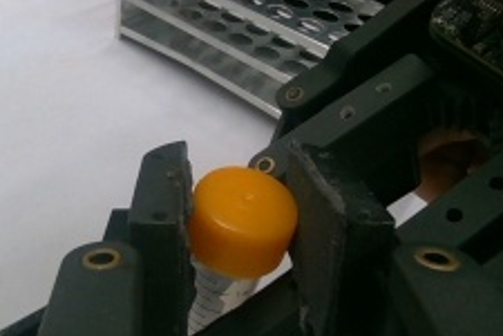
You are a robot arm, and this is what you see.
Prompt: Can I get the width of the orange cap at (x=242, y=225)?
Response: Roughly 1.7 cm

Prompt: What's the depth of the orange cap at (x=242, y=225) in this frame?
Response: Roughly 8.3 cm

